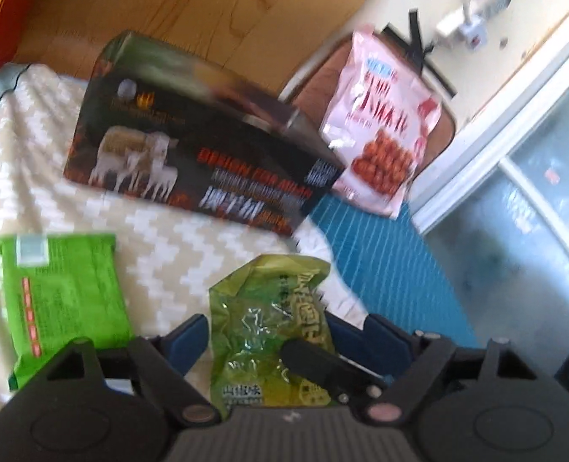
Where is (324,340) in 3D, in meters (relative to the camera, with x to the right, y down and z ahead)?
(0.019, 0.053, 0.144)

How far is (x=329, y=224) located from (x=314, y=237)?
4.1cm

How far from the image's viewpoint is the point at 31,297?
9.7cm

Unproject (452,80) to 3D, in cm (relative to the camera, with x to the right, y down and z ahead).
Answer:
(31.2, -28.7, 47.9)

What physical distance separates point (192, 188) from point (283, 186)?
0.069 meters

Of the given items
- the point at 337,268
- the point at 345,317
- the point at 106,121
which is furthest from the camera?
the point at 337,268

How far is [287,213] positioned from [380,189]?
21.0 cm

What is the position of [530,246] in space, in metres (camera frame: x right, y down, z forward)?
(0.468, 0.023, 0.463)

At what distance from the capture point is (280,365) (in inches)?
5.36

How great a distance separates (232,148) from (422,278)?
1.084 ft

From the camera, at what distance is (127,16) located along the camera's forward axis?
0.259 metres

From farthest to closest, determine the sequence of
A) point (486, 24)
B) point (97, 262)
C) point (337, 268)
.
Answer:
1. point (486, 24)
2. point (337, 268)
3. point (97, 262)

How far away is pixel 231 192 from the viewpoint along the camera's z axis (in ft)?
0.739

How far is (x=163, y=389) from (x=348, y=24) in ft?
1.473

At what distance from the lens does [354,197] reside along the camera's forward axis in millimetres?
411

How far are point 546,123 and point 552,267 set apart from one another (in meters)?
0.297

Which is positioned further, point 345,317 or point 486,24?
point 486,24

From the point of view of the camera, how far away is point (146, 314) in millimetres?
147

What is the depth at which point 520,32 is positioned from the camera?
0.406 m

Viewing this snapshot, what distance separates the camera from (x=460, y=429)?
0.155 ft

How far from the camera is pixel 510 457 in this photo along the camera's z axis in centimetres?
3.5

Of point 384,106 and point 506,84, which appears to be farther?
point 506,84

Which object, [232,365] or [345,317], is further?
[345,317]
